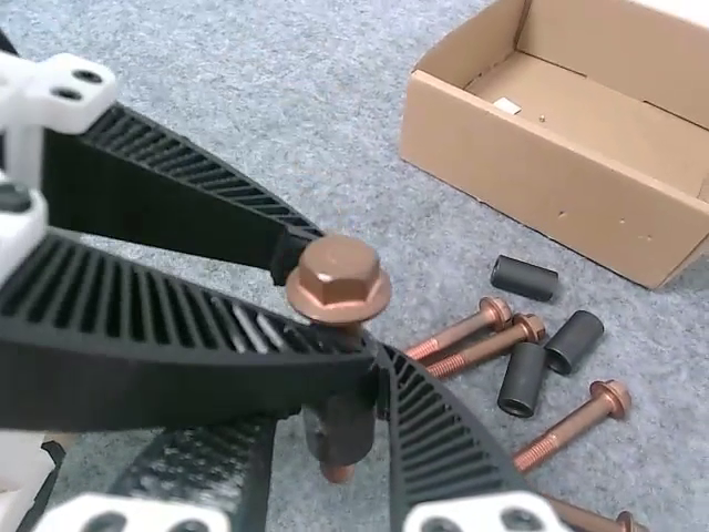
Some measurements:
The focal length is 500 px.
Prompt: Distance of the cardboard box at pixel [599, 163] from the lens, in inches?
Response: 10.2 in

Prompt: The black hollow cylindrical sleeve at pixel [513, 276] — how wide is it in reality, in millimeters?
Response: 18 mm

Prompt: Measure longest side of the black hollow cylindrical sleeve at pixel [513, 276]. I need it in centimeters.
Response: 3.5 cm

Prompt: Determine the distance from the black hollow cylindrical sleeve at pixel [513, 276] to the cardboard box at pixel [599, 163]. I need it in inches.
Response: 2.9 in

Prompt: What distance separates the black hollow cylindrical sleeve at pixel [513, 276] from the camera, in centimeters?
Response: 28.1 cm

